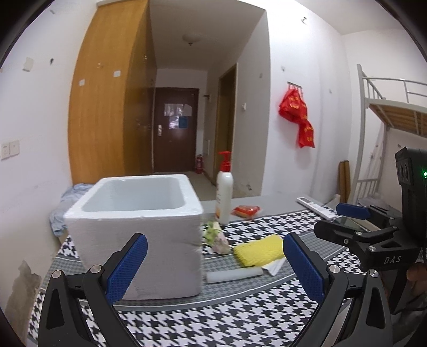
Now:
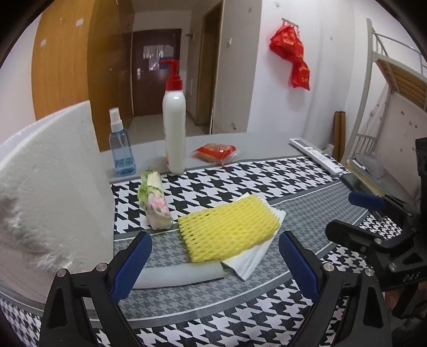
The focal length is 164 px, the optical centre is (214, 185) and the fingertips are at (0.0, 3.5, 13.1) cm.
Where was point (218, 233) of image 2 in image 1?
[257, 252]
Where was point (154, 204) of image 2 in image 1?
[222, 238]
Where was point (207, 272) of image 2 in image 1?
[253, 271]
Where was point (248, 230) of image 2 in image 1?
[273, 251]
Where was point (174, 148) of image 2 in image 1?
[225, 208]
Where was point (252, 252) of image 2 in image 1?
[276, 262]
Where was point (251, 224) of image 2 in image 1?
[274, 248]
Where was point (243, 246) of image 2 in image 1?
[271, 258]
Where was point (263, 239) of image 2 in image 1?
[281, 255]
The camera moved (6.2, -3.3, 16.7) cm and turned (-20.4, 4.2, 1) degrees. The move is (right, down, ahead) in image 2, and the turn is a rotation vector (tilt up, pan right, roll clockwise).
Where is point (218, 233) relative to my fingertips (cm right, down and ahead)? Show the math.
In image 1: (257, 252)
Lens distortion: too large to triangulate
Depth by eye ≈ 17.6 cm
Right of the camera ≈ 0.4 cm
Down from the camera ≈ 5.3 cm
Offset = (right, down, depth) − fingertips = (0.4, 5.3, 17.6) − (0.0, 3.5, 13.1) = (0.4, 1.8, 4.5) cm
If I closed now, would that point be between the fingertips? no
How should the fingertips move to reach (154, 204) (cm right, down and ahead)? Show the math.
In image 1: (222, 238)
Lens distortion: too large to triangulate
Depth by eye ≈ 18.3 cm
Right of the camera ≈ -7.1 cm
Down from the camera ≈ 2.2 cm
Offset = (right, down, depth) − fingertips = (-7.1, 2.2, 18.3) − (0.0, 3.5, 13.1) = (-7.1, -1.3, 5.2) cm
If I closed now, would that point be between the fingertips? no
